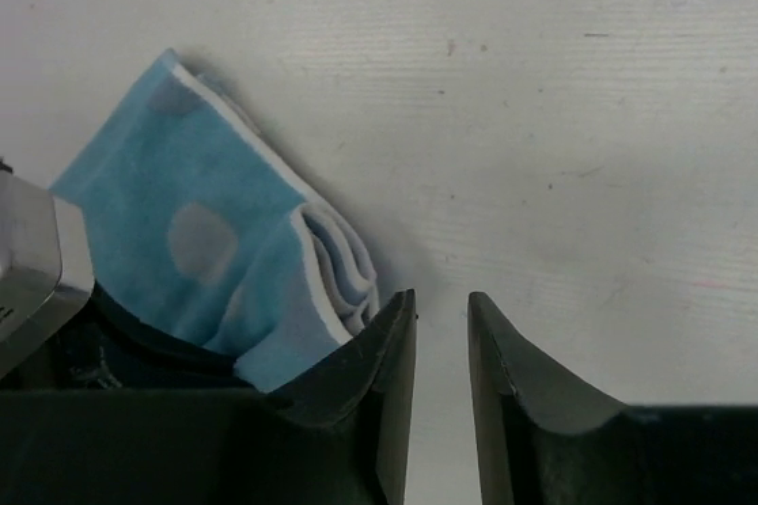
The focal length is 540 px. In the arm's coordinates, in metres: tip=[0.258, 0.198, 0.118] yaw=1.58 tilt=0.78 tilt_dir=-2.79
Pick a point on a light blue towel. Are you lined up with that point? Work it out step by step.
Light blue towel: at (215, 245)
Where the gripper would land if lowered straight down: (515, 246)
Offset right in the picture ≈ -0.154 m
Offset up in the picture ≈ -0.005 m
Picture right, in the arm's axes = (cos(yaw), sin(yaw)) = (cos(1.58), sin(1.58)) = (-0.009, 1.000)
Picture up, in the arm's axes = (-sin(yaw), cos(yaw)) = (-1.000, -0.009)
Move = offset right · picture right + offset up · picture up = -0.154 · (-0.009, 1.000) + (-0.005) · (-1.000, -0.009) = (0.006, -0.154) m
Goal = tip + move = (0.258, 0.198) + (0.006, -0.154) = (0.264, 0.044) m
Distance to move = √(0.006² + (-0.154)²) = 0.154 m
Lined up (within 0.02 m)? 0.154 ≥ 0.02, so no
